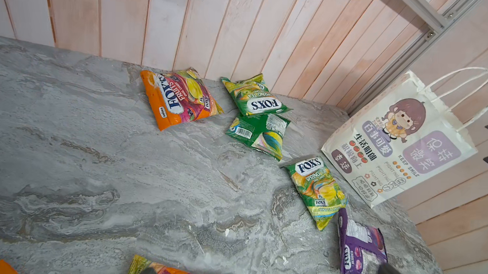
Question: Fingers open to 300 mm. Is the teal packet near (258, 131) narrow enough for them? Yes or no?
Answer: yes

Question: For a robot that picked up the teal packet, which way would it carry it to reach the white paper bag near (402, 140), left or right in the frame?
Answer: right

